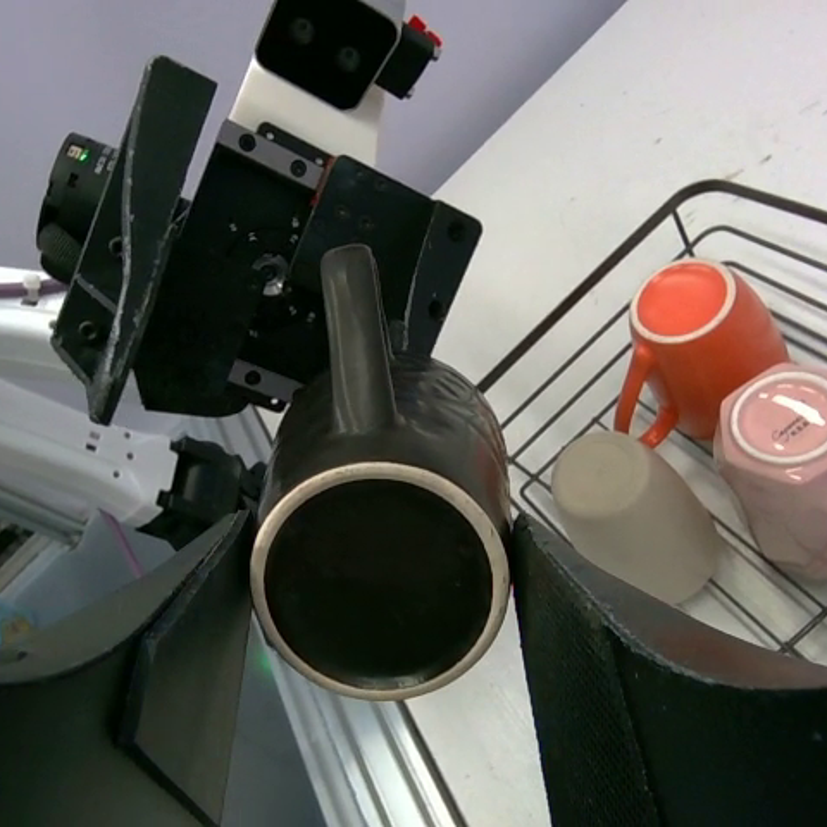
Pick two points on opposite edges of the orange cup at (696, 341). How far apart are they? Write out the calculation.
True size ≈ 10.5 cm
Opposite edges: (616, 422), (750, 288)
Apparent size = √((750 − 616)² + (422 − 288)²) = 190 px
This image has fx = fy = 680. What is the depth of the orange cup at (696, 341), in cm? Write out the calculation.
Distance = focal length × true size ÷ apparent size = 680 × 10.5 ÷ 190 = 37.6 cm
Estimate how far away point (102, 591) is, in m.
0.794
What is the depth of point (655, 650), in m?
0.070
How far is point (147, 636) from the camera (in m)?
0.080
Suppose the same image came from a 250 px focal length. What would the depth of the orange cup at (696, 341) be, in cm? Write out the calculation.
Distance = focal length × true size ÷ apparent size = 250 × 10.5 ÷ 190 = 13.8 cm
